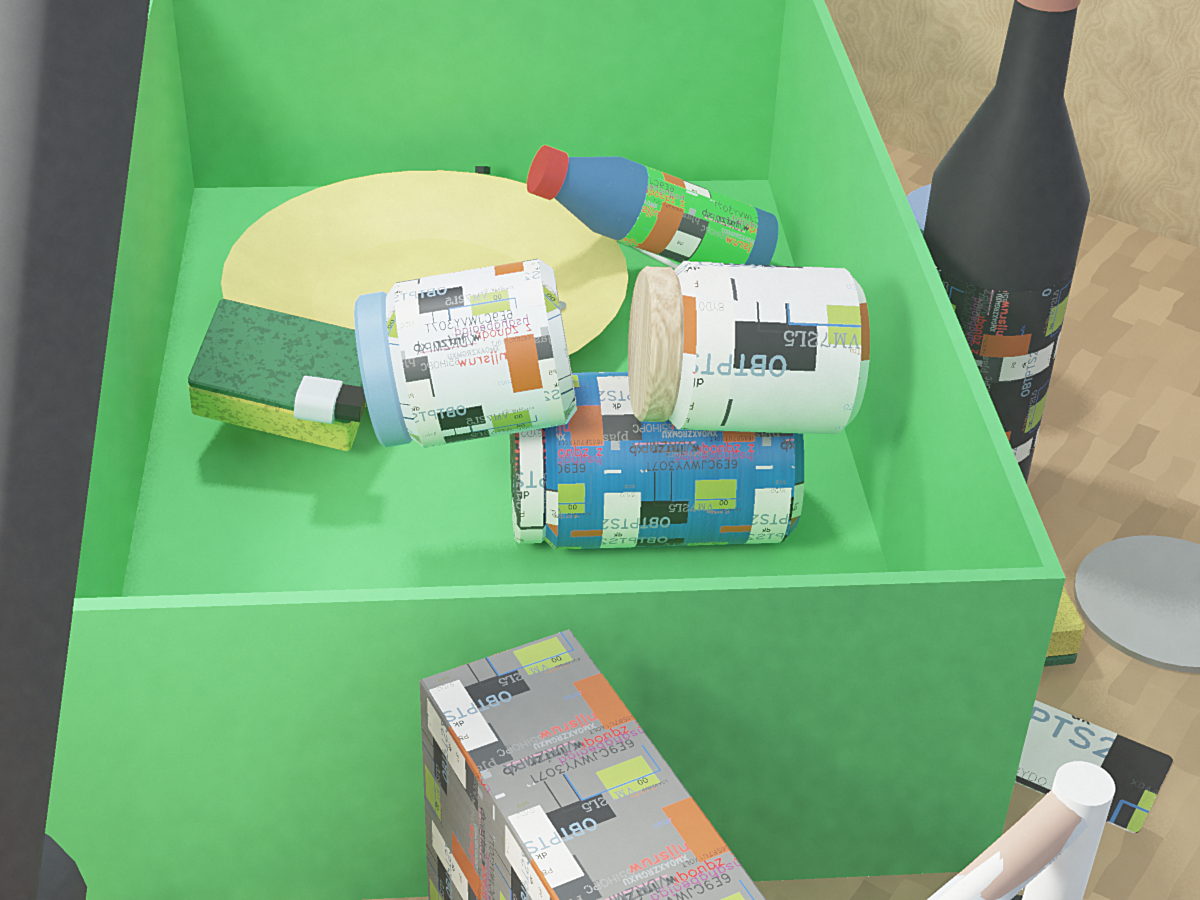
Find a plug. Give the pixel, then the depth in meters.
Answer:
(328, 401), 0.938 meters

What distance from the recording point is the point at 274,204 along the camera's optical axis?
3.994ft

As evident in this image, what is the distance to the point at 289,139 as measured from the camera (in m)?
1.215

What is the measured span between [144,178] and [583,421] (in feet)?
1.001

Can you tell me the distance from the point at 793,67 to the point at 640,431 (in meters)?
0.366

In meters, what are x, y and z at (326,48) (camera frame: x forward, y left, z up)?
(1.177, 0.174, 0.256)

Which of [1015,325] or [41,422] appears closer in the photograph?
[41,422]

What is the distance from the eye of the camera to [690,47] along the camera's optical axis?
47.16 inches

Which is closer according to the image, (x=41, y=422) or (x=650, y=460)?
(x=41, y=422)

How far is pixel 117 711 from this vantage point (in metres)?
0.698

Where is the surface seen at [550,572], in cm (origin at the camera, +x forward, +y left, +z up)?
(93.9, 2.5, -6.2)

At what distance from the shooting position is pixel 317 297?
1118mm

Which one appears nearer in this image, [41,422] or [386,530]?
[41,422]

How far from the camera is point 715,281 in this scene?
847mm

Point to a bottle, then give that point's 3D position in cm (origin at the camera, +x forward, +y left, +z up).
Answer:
(654, 209), at (109.7, -3.2, 14.3)

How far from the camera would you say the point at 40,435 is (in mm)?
447

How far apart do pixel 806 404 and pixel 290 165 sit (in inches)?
20.04

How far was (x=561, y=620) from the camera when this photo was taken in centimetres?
68.8

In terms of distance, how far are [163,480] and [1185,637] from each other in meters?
0.534
